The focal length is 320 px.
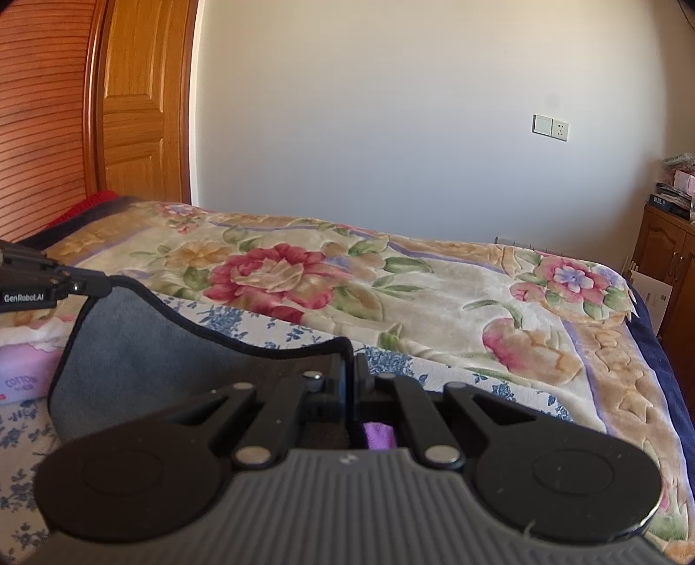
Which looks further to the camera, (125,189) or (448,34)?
(125,189)

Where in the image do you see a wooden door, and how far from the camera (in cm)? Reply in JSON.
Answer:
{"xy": [139, 108], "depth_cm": 122.3}

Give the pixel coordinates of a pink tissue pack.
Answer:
[22, 374]

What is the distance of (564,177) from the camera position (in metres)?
1.14

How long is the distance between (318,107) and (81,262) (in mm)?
1267

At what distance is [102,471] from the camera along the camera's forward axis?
0.04 m

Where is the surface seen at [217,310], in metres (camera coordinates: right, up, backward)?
(-0.186, -0.037, -0.429)

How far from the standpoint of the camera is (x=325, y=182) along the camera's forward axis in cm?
154.7

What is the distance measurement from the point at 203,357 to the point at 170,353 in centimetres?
3.0

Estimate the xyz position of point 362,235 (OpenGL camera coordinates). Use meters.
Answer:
(0.031, 0.115, -0.753)

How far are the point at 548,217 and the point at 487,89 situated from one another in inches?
25.02

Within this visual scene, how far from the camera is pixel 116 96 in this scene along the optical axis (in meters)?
1.05

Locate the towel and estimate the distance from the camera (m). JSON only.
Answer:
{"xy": [143, 343], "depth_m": 0.195}

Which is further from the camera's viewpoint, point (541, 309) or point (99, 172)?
point (99, 172)

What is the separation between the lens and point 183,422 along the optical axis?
0.218 ft

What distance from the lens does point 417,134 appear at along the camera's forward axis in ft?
4.29

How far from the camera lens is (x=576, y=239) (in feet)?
4.02

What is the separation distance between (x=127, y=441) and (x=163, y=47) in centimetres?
201.9

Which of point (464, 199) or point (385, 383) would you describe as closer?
point (385, 383)

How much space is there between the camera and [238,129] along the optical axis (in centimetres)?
156.8
